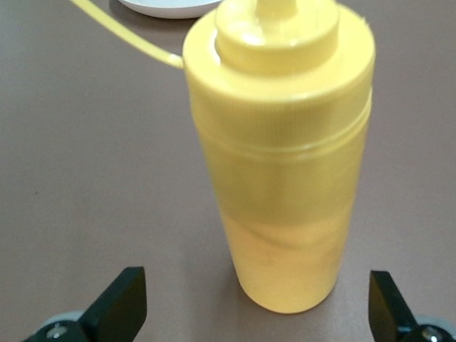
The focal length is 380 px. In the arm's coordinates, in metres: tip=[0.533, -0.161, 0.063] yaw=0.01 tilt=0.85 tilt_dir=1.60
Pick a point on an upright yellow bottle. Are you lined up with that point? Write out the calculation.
Upright yellow bottle: at (279, 150)
Going straight down, the gripper lands at: (269, 325)
Error right in the image ≈ 0.011 m
Error up in the image ≈ 0.008 m
Image right, in the arm's axes = (cos(yaw), sin(yaw)) = (cos(0.01), sin(0.01)) = (1.000, 0.010)
Image up, in the arm's axes = (-sin(yaw), cos(yaw)) = (-0.010, 1.000)
Move = error right × image right + error up × image up = 0.011 × (1.000, 0.010) + 0.008 × (-0.010, 1.000) = (0.011, 0.008) m
Goal = tip + move = (0.533, -0.161) + (0.011, 0.008) = (0.544, -0.153) m
Distance to move = √(0.011² + 0.008²) = 0.014 m
Lined up (within 0.02 m)? 0.014 < 0.02, so yes
